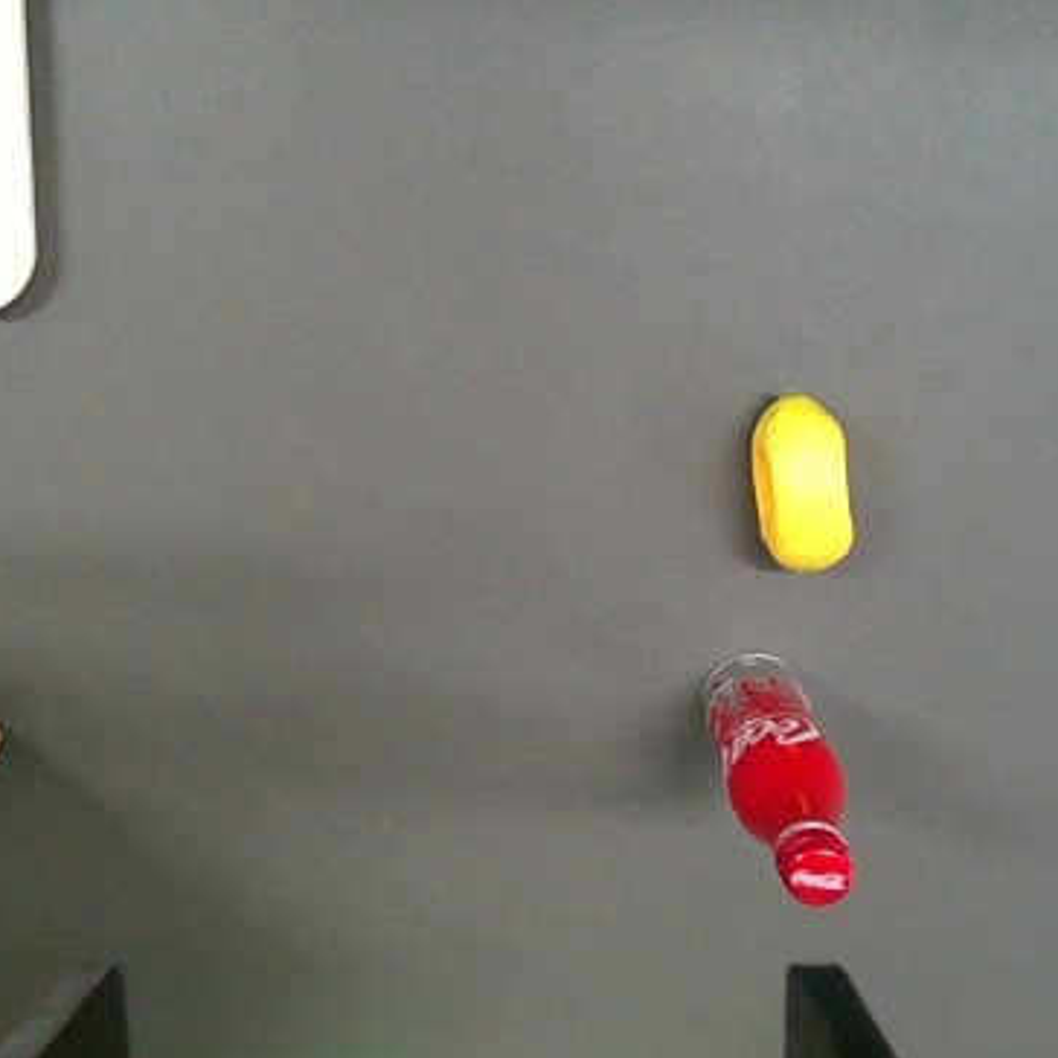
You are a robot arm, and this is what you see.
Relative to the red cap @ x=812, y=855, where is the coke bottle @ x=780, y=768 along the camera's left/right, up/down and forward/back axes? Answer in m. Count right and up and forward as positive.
(0.000, 0.026, 0.052)
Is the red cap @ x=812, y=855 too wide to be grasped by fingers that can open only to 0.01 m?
Yes.
